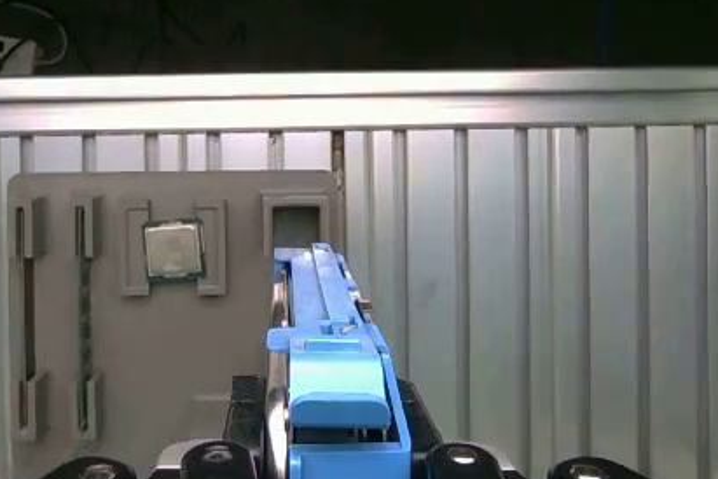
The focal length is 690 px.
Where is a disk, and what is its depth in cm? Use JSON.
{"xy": [325, 298], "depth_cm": 17.1}
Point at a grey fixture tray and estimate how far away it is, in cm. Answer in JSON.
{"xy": [165, 366], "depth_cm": 43.6}
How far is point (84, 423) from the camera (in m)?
0.419
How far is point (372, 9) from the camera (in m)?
1.280
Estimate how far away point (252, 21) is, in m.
1.273
